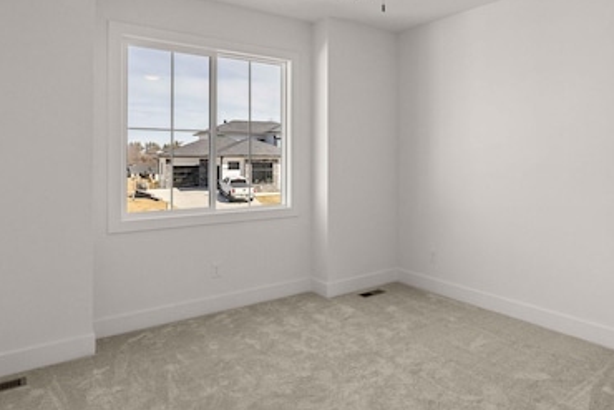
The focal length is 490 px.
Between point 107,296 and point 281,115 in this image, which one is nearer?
point 107,296

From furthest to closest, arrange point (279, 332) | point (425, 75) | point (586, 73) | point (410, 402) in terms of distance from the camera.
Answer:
point (425, 75), point (279, 332), point (586, 73), point (410, 402)

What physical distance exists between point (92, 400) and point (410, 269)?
115 inches

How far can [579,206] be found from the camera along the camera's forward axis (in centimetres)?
323

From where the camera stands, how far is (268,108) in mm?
4573

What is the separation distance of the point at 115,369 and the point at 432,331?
2076 millimetres

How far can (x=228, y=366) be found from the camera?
3240 millimetres

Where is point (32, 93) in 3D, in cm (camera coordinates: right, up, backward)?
(-163, 70, -325)

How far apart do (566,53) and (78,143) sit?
339cm

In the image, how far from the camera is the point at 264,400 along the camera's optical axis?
2.77 m

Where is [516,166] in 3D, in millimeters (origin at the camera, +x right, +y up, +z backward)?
(1685, 304, -3680)

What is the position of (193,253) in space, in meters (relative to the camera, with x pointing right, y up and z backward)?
(-0.88, -0.37, -4.21)

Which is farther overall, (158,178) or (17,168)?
(158,178)

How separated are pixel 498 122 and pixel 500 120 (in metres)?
0.02

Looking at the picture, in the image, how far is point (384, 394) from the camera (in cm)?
273

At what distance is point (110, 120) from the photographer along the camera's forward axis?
12.5 ft

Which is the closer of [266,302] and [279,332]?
[279,332]

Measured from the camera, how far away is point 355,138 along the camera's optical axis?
4.64 metres

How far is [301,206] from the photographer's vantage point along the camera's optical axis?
4.72m

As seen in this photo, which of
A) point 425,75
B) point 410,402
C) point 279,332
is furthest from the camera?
point 425,75

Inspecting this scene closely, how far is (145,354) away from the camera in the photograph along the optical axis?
3.51 meters

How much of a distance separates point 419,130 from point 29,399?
11.4 feet

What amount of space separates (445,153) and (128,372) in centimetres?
295
